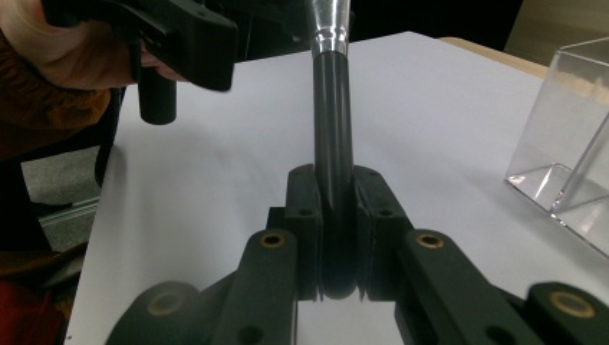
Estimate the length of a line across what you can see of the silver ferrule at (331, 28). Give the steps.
Physical size ≈ 1.2 cm
Endpoints: (309, 28), (348, 28)
Apparent size = 348 - 309 = 39 px
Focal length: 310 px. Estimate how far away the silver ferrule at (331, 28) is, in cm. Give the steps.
Depth = focal length × physical size / apparent size = 310 × 1.2 / 39 = 9.5 cm
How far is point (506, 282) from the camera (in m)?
0.175
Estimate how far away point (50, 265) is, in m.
0.318
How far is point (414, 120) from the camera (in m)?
0.324
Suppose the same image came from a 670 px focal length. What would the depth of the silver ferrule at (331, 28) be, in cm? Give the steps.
Depth = focal length × physical size / apparent size = 670 × 1.2 / 39 = 20.6 cm
